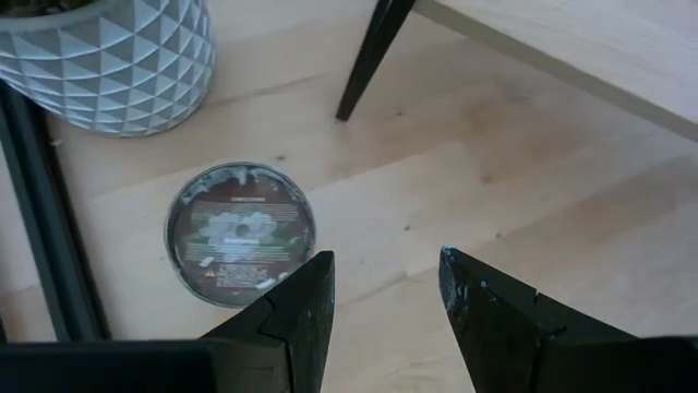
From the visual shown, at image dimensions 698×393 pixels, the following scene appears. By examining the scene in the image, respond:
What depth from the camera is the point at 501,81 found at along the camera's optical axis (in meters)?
0.34

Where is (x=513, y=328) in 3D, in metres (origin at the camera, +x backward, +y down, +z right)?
(-0.066, 0.024, 0.030)

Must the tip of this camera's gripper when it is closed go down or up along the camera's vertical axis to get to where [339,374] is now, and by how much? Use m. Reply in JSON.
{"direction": "down", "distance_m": 0.108}

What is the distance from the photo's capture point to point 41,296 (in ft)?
0.73

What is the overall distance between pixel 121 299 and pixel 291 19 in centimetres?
25.6

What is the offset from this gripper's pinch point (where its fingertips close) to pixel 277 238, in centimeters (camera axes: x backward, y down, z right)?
(-8.2, 0.2, -5.0)

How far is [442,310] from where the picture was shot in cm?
28.3

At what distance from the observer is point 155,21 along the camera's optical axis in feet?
0.56

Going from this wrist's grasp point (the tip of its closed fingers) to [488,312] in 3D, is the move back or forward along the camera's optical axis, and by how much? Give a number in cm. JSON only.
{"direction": "back", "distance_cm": 3.4}

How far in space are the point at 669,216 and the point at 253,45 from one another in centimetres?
43.3

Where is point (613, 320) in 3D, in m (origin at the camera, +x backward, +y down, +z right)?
(-0.316, 0.109, 0.237)

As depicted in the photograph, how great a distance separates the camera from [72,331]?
0.698 ft

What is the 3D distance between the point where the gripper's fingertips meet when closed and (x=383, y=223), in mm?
178

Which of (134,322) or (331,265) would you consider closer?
(331,265)

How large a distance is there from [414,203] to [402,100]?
0.09 m

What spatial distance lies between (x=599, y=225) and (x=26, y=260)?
1.504 ft

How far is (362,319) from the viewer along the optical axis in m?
0.27

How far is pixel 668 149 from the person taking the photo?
1.217ft

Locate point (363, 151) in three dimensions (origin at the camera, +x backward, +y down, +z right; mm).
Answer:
(-295, -41, 10)

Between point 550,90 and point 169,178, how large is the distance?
0.36 meters

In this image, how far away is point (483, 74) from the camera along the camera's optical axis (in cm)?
33.7

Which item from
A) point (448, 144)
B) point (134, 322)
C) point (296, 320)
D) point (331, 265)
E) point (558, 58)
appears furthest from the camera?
point (448, 144)

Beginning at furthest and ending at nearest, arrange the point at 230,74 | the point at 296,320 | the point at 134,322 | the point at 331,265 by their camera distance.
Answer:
the point at 230,74, the point at 134,322, the point at 331,265, the point at 296,320

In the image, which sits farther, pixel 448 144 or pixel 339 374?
pixel 448 144

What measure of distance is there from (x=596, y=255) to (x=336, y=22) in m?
0.32

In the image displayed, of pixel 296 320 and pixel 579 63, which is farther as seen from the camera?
pixel 579 63

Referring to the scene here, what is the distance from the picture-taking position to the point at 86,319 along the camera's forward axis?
215mm
